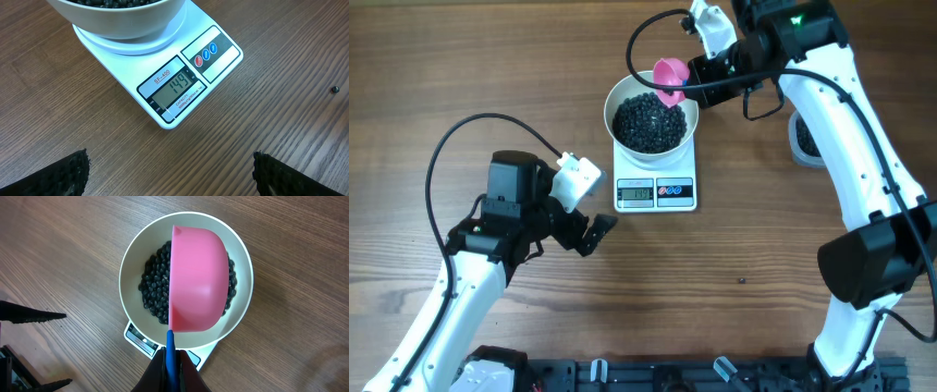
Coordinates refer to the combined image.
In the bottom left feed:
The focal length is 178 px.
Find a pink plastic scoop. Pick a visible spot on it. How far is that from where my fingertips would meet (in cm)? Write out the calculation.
Where the fingertips would meet: at (172, 358), depth ≈ 9.5 cm
Pink plastic scoop: at (199, 277), depth ≈ 10.4 cm
Ahead = object depth − fingertip depth = 10.4 − 9.5 = 0.9 cm
Right of the fingertips ≈ 1.6 cm
Down from the fingertips ≈ -4.4 cm
Straight-line distance = √(ahead² + right² + down²) = √(0.9² + 1.6² + (-4.4)²) = 4.8 cm
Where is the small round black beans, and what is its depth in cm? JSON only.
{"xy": [152, 289], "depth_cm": 26.9}
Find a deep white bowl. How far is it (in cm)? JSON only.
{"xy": [128, 267], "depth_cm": 24.9}
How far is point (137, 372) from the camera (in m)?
0.350
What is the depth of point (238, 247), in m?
0.203
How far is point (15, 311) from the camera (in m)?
0.224
